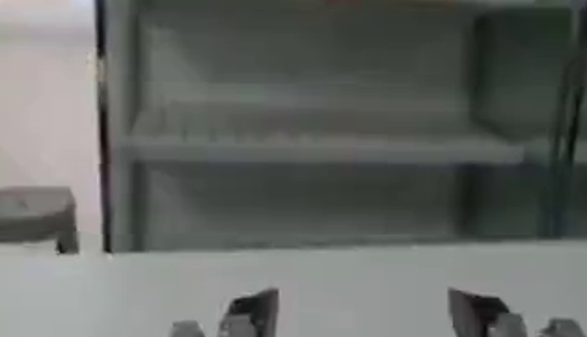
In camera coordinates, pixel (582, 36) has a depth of 1.23 m.
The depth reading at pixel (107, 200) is 1.21 m.
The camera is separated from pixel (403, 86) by 1.68 m.
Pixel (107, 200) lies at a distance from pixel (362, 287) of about 0.77 m.
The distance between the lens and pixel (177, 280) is 0.57 m.
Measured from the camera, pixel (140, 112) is 1.55 m away.
